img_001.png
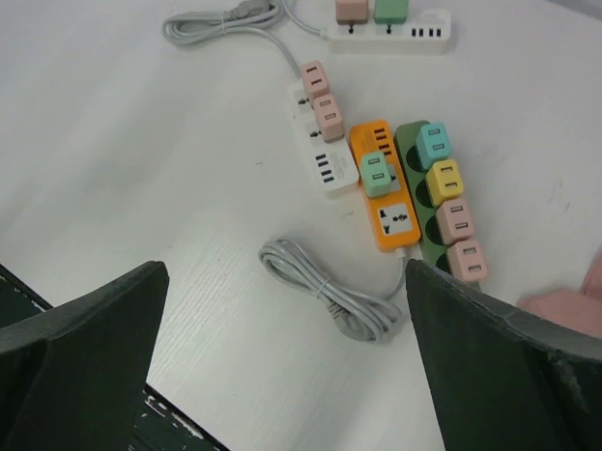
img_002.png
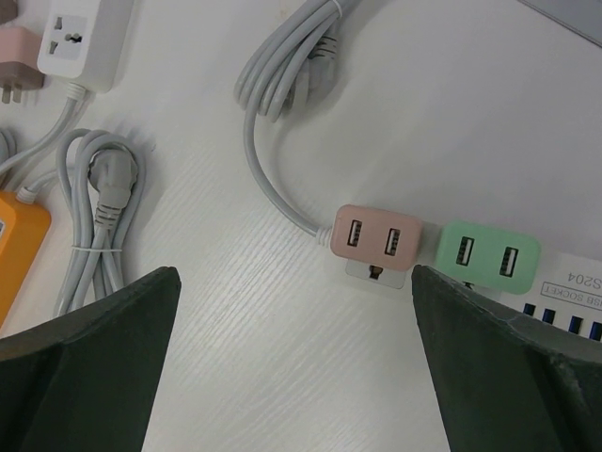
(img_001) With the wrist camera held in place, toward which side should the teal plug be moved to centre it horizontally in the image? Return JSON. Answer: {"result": "left"}
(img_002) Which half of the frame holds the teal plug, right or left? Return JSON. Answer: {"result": "right"}
